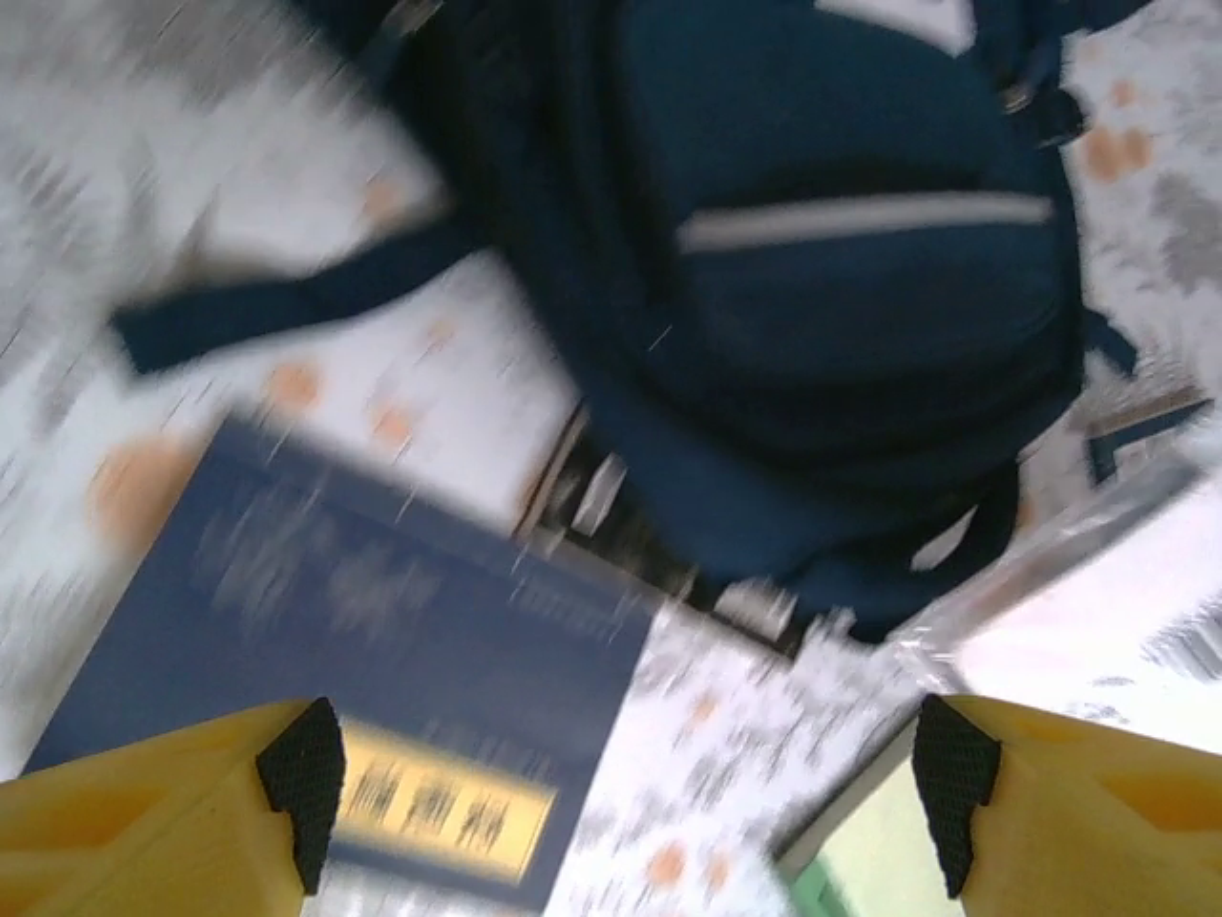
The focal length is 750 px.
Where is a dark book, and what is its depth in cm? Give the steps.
Pixel: (472, 660)
Edge pixels: (127, 591), (594, 766)
Span in pixels = √((594 - 127)² + (766 - 591)²) = 499 px
Real span ≈ 18.2 cm
Distance from the camera = focal length × real span / span in pixels = 750 × 18.2 / 499 = 27.4 cm
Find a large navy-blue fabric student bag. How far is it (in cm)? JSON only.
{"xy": [783, 224], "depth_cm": 26.6}
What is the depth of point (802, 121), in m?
0.288
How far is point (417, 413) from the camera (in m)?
0.288
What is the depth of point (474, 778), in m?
0.280
